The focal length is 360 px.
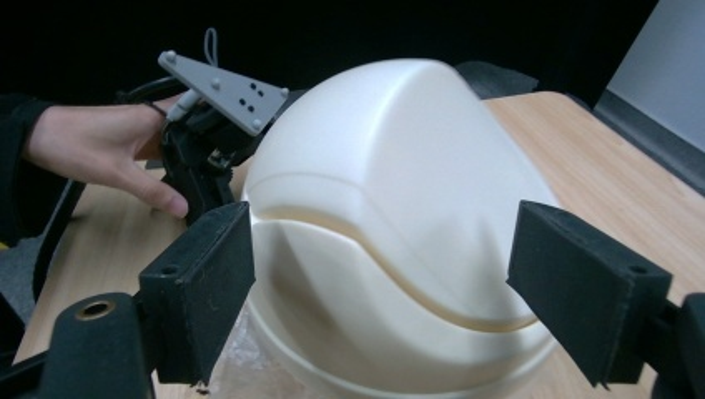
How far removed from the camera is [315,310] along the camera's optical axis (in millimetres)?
101

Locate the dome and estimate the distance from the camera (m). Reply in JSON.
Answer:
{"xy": [391, 208], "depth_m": 0.097}

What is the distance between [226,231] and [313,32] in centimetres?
132.5

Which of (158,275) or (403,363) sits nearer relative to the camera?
(158,275)

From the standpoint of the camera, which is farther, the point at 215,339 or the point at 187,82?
the point at 187,82

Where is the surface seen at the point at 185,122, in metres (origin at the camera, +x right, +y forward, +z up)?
(-0.117, 0.253, 0.054)

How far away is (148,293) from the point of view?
0.062 metres

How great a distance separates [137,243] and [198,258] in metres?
0.299

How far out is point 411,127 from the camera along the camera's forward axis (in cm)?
10.8

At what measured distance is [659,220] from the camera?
1.090 feet

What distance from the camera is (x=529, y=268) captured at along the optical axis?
0.088 meters

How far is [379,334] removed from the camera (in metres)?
0.095

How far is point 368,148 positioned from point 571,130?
0.432m

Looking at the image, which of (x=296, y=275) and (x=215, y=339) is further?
(x=296, y=275)

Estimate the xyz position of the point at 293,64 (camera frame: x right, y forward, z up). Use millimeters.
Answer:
(-212, 1312, 492)

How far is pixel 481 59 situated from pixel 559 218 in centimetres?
175.6

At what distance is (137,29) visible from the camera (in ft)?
3.224

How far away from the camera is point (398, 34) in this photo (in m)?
1.402
